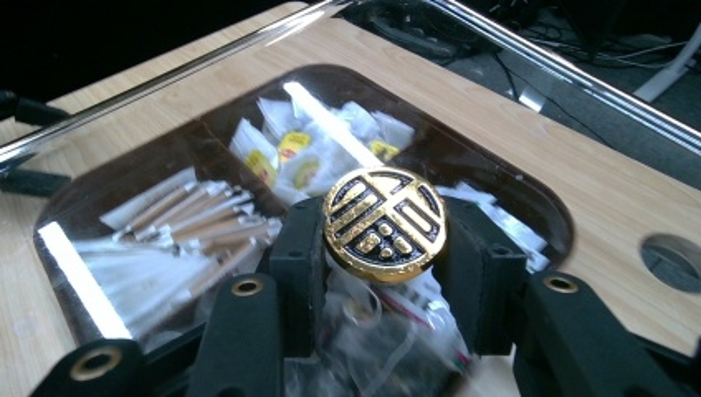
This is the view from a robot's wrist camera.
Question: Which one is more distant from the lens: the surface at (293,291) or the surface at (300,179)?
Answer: the surface at (300,179)

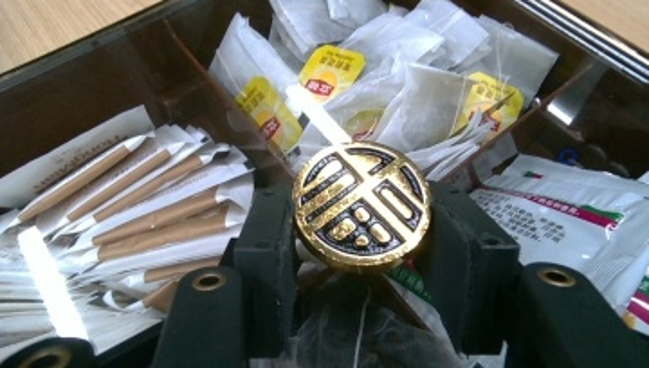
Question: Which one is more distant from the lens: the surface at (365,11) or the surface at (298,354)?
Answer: the surface at (365,11)

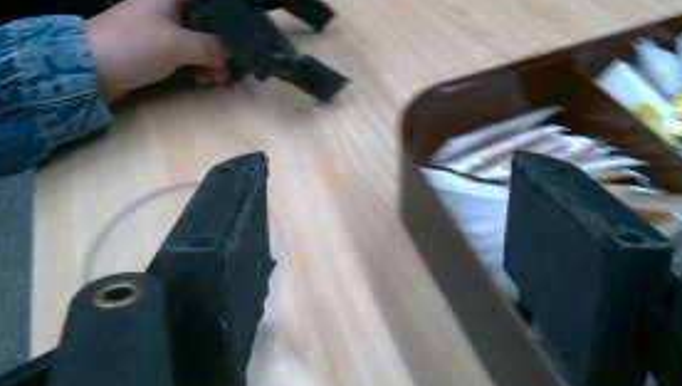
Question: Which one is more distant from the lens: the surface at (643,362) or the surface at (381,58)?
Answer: the surface at (381,58)

